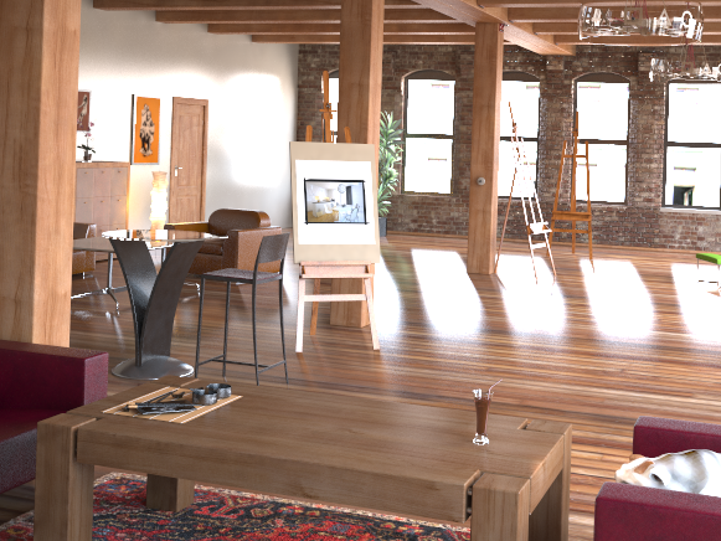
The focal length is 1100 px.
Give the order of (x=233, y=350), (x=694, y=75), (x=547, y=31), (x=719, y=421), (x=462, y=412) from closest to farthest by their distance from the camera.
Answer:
(x=462, y=412), (x=719, y=421), (x=233, y=350), (x=694, y=75), (x=547, y=31)

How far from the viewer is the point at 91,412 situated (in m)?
4.18

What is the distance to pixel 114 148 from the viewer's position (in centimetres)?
1426

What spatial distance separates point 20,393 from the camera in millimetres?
5048

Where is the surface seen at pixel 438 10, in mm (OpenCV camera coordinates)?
(879, -2914, 12107)

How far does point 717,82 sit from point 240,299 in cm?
541

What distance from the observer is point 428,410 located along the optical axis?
4.38 meters

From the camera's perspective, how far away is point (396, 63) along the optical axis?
61.3 feet

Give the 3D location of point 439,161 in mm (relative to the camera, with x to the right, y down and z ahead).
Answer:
(1366, -1865, 18796)

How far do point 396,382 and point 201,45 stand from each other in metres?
9.95

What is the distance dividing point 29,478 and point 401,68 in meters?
14.8

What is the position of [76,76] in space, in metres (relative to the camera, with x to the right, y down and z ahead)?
(-1.40, -0.96, 5.38)

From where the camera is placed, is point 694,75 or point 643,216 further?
point 643,216

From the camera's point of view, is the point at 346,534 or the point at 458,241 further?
the point at 458,241

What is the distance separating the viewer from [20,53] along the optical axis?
16.9 feet

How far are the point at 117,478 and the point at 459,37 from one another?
12.3m

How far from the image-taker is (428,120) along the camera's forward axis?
18.8m

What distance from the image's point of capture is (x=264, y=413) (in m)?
4.24

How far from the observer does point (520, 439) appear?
3.99 metres

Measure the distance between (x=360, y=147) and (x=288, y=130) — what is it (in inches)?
422

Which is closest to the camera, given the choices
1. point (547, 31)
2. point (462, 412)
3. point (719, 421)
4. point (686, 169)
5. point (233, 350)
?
point (462, 412)

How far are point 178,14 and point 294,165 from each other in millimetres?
7085

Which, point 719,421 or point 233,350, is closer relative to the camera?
point 719,421
